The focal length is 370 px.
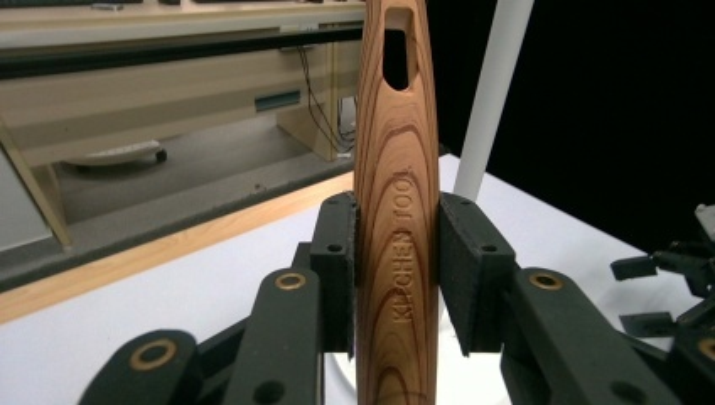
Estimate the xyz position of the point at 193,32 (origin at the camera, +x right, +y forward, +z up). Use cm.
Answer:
(-54.1, 119.5, 55.8)

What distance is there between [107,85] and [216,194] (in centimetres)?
58.3

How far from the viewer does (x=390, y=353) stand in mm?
93

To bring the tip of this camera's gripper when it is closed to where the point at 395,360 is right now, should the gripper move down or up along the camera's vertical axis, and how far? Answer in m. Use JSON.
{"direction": "down", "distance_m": 0.032}

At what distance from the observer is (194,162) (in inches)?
71.05

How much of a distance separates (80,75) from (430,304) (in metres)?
1.401

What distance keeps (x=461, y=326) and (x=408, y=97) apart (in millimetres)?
58

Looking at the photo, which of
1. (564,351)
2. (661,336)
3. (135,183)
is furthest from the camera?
(135,183)

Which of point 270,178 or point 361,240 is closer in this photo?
point 361,240

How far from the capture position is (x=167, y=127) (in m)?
1.341

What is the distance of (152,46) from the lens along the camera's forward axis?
0.918 metres

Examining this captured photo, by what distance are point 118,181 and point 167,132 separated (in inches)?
19.75

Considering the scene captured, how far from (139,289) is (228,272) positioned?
0.097 meters

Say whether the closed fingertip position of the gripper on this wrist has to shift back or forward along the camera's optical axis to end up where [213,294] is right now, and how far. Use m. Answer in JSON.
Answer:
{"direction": "forward", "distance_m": 0.298}

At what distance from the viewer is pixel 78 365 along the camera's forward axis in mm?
338

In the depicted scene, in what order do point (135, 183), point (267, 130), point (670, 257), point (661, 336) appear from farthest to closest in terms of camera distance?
point (267, 130) → point (135, 183) → point (670, 257) → point (661, 336)

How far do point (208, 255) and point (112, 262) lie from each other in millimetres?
128

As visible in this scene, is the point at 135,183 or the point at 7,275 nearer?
the point at 7,275

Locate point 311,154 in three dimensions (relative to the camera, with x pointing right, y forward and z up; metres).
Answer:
(-0.244, 1.922, 0.254)

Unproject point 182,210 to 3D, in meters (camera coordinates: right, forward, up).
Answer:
(-0.718, 1.499, -0.030)

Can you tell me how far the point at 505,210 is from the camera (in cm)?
56.6

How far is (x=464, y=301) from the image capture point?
0.081 m

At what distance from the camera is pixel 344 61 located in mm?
1639

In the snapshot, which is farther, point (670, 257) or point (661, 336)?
point (670, 257)

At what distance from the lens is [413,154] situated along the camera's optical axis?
95mm

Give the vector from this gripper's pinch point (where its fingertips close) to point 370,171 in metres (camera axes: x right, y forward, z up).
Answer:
(-0.006, -0.017, 0.016)

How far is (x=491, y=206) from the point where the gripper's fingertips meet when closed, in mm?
498
